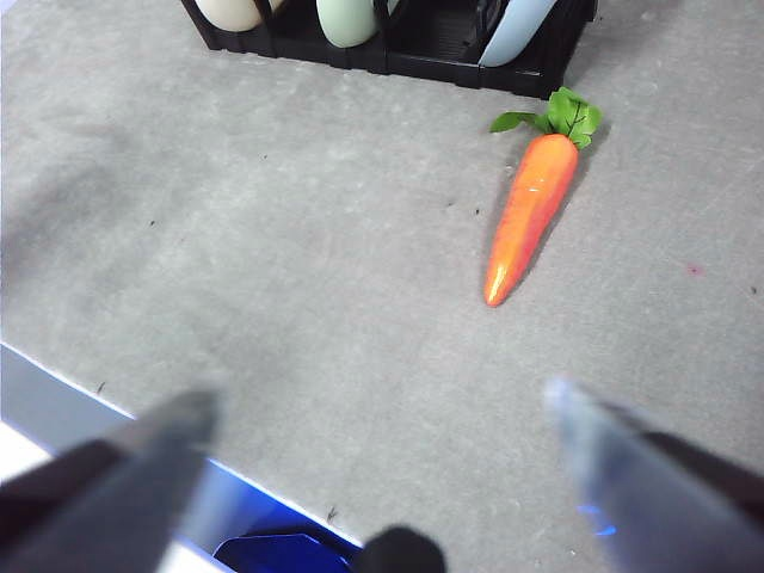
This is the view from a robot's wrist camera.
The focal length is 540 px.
In the direction the gripper is pointing, how far off is the carrot at (x=531, y=215)? (Unit: cm) A rough figure will do. Tell me briefly.
That'd be 26 centimeters.
Would lining up on the carrot at (x=531, y=215) mean heading right?
yes
